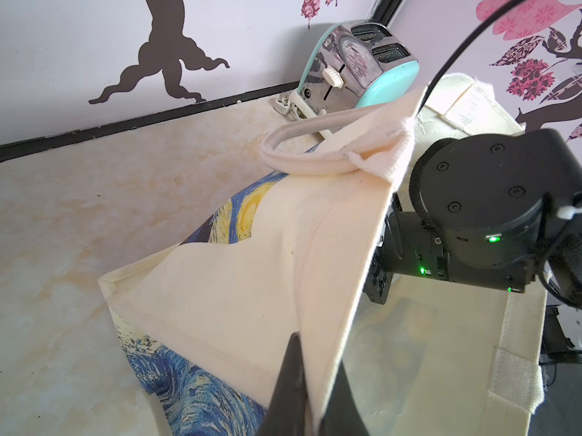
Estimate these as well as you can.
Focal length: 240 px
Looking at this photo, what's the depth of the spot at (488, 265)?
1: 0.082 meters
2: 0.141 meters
2: 0.141 meters

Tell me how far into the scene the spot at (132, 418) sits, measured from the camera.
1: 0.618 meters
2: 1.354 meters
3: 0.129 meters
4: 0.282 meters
4: 0.282 meters

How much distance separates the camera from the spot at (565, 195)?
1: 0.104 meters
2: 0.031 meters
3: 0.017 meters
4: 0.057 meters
1: 0.104 meters

